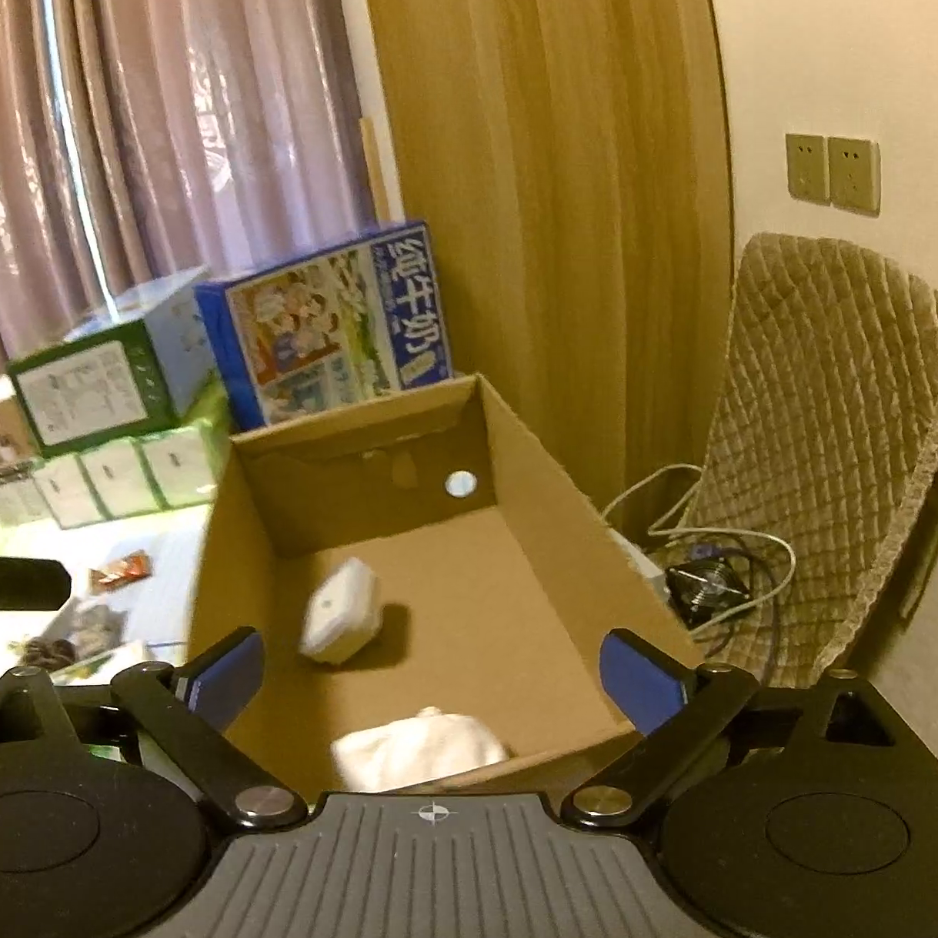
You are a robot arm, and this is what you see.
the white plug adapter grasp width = 7 cm.
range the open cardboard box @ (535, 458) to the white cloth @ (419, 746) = 19 cm.
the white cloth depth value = 29 cm.
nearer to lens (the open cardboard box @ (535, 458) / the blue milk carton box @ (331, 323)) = The open cardboard box.
